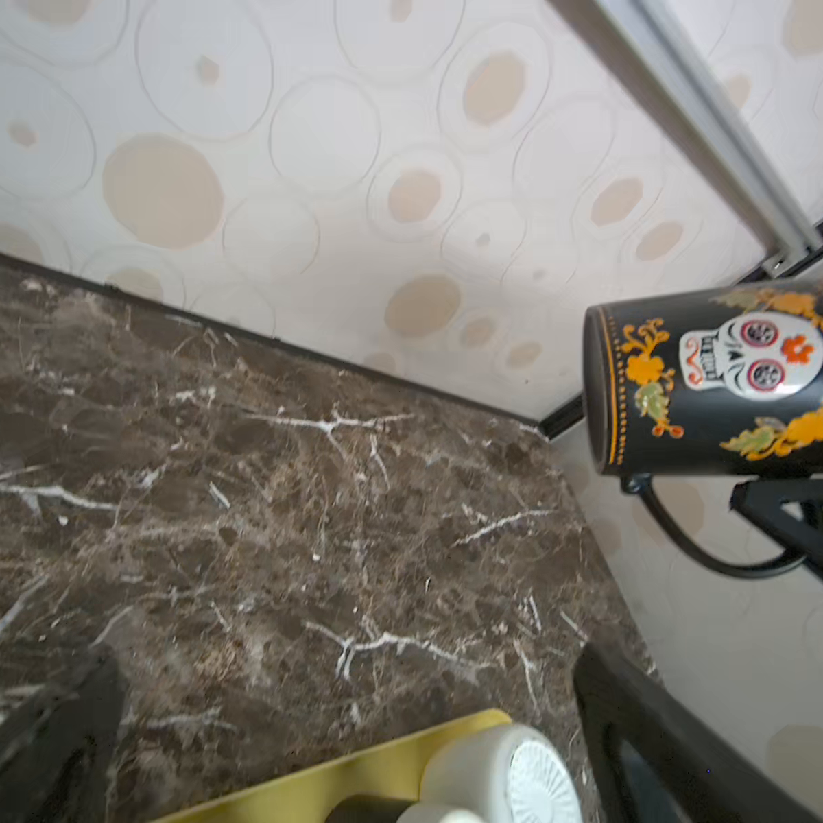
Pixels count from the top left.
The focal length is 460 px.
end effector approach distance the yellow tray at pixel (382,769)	5.5 inches
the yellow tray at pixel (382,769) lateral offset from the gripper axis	1.0 inches to the right
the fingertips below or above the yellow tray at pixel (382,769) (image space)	above
